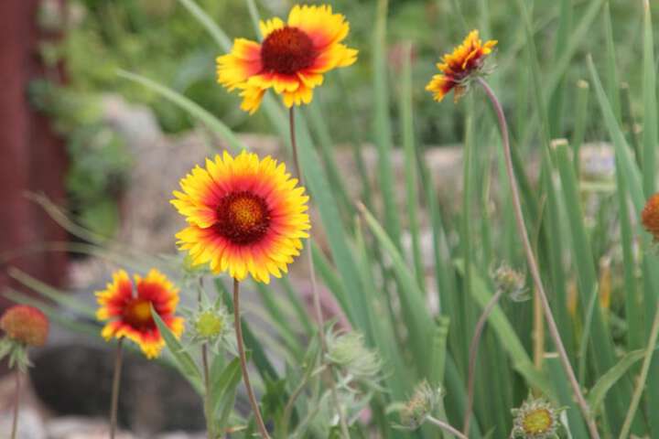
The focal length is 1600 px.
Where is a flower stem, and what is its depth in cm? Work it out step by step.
Pixel: (473, 356)
Endpoints: (462, 431), (501, 288)
Size in pixels = sqrt((501 - 462)**2 + (431 - 288)**2) = 148 px
Real size ~ 7.9 cm
Depth = focal length * real size / size in pixels = 1600 * 7.9 / 148 = 85.4 cm
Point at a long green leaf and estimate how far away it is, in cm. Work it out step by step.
Pixel: (410, 165)
Endpoints: (406, 46), (421, 289)
Size in pixels = sqrt((421 - 406)**2 + (289 - 46)**2) = 243 px
Real size ~ 16.4 cm
Depth = focal length * real size / size in pixels = 1600 * 16.4 / 243 = 108.0 cm
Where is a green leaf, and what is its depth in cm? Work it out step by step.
Pixel: (189, 108)
Endpoints: (119, 71), (243, 146)
Size in pixels = sqrt((243 - 119)**2 + (146 - 71)**2) = 145 px
Real size ~ 9.1 cm
Depth = focal length * real size / size in pixels = 1600 * 9.1 / 145 = 100.4 cm
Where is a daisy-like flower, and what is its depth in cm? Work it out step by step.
Pixel: (286, 56)
Endpoints: (224, 85), (349, 26)
Size in pixels = sqrt((349 - 224)**2 + (85 - 26)**2) = 138 px
Real size ~ 7.6 cm
Depth = focal length * real size / size in pixels = 1600 * 7.6 / 138 = 88.1 cm
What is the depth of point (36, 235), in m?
1.987
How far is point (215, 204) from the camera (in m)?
0.799
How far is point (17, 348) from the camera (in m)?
0.902
